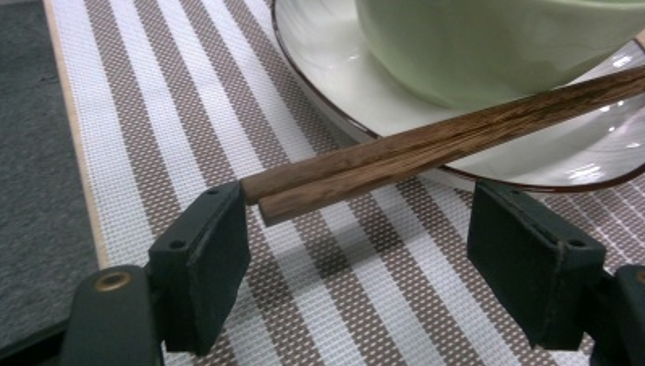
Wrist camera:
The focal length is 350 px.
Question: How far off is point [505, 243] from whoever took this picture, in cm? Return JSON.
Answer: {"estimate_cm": 8.2}

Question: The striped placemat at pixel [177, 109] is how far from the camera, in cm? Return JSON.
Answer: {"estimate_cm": 15.2}

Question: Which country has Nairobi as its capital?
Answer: Kenya

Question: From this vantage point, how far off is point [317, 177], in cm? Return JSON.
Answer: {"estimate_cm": 8.7}

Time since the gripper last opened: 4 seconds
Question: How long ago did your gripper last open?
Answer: My gripper last opened 4 seconds ago.

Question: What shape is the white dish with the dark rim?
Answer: Round, with a curved edge

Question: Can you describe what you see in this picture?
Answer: Your open gripper is near a pair of wooden chopsticks resting on a white plate that holds a green bowl, all on a striped woven mat.

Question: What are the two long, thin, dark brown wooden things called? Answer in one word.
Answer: Chopsticks

